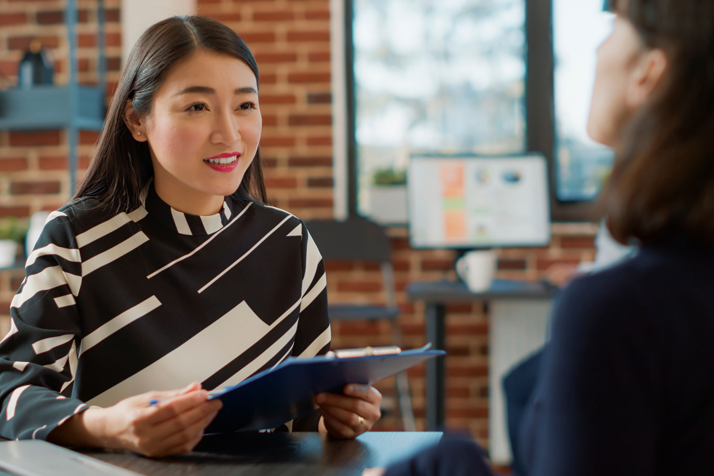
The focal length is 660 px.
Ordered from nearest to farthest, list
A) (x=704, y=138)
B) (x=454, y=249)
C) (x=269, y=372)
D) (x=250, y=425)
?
(x=704, y=138), (x=269, y=372), (x=250, y=425), (x=454, y=249)

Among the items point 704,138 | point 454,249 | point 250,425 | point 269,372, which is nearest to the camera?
point 704,138

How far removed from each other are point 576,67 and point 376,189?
110cm

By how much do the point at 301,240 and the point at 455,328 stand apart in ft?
6.45

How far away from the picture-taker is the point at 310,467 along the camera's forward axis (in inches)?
29.3

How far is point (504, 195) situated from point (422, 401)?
1076 millimetres

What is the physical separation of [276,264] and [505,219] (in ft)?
5.70

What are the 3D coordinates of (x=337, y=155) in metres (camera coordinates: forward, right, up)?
(3.17, -0.10, 0.40)

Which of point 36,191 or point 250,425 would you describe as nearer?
point 250,425

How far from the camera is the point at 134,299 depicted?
1066 mm

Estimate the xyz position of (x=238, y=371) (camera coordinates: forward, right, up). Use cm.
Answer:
(111, -20, -23)

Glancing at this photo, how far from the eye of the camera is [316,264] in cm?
127

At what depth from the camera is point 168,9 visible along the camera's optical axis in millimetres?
2945

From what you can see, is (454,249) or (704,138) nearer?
(704,138)

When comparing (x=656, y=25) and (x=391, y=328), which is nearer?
(x=656, y=25)

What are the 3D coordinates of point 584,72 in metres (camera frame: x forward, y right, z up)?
(3.08, 1.07, 0.78)

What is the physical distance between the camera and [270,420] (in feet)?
2.94

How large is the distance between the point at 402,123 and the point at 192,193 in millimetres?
2119

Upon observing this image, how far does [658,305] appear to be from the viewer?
1.60ft

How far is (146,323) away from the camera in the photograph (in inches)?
41.5

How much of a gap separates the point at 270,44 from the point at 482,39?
3.32 feet

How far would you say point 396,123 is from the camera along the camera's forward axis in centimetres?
319

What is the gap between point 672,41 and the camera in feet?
1.67
